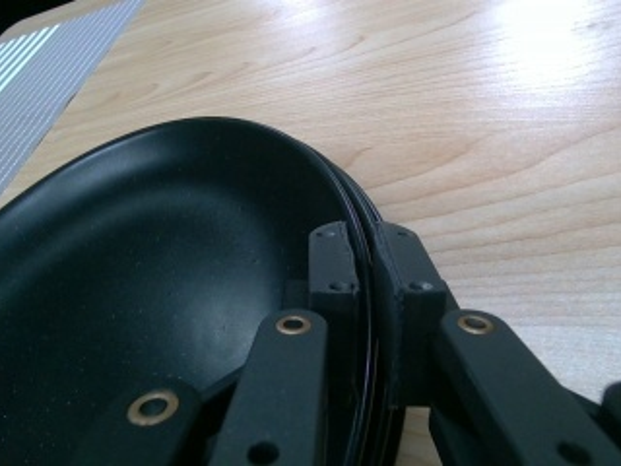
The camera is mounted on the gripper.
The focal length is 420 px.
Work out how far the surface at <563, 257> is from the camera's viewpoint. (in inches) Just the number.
5

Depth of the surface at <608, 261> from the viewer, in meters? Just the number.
0.13

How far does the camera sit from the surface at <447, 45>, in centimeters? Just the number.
22

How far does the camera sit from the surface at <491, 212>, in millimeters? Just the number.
156

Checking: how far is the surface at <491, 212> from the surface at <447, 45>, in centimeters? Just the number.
11

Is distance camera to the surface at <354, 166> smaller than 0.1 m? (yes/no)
No

